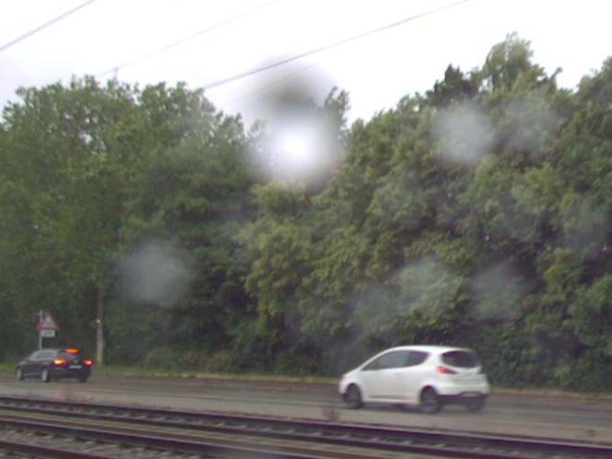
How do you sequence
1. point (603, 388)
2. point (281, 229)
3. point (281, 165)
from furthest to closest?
point (281, 165)
point (281, 229)
point (603, 388)

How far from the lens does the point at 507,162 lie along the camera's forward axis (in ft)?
107

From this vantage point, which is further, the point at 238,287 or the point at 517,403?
the point at 238,287

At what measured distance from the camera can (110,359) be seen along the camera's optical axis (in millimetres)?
57394

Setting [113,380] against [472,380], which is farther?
[113,380]

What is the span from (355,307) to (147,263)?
12.9 m

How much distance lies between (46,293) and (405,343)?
3187cm

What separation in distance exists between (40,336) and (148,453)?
46.7 meters

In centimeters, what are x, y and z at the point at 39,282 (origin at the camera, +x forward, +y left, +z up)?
(5714, 1542, -319)

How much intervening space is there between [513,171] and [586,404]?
959 centimetres

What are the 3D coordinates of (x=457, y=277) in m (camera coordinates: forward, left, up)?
(30.92, -5.18, -1.58)

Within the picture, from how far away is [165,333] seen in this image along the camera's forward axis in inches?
1826

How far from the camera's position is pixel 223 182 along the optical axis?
45.6m

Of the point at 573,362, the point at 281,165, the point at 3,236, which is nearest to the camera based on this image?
the point at 573,362

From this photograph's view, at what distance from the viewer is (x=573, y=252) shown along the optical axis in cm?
2835

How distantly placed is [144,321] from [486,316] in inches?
1052

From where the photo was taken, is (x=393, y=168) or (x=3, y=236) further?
(x=3, y=236)

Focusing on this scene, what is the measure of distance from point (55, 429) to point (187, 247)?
86.5ft

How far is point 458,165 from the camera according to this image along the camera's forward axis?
3212 centimetres

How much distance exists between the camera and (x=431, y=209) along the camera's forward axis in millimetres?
32854

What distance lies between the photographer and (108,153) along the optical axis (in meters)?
52.4

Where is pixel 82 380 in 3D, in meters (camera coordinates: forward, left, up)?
(40.18, 9.29, -6.24)

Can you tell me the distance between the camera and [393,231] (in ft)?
107
